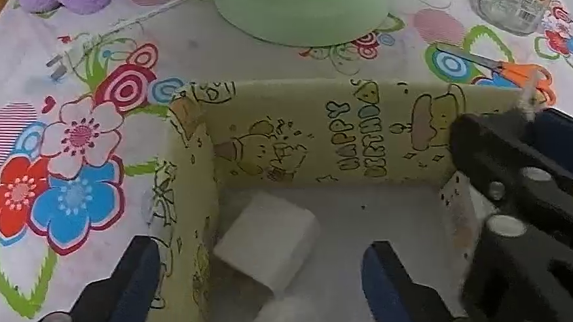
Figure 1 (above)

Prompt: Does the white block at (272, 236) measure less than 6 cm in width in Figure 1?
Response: Yes

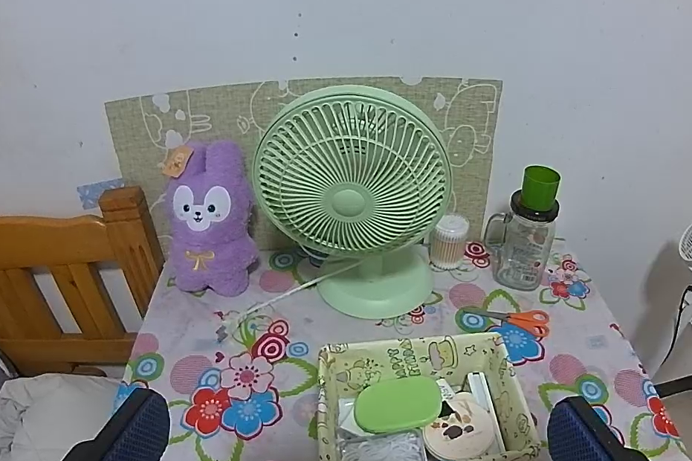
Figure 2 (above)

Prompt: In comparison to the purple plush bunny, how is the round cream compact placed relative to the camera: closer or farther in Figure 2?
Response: Closer

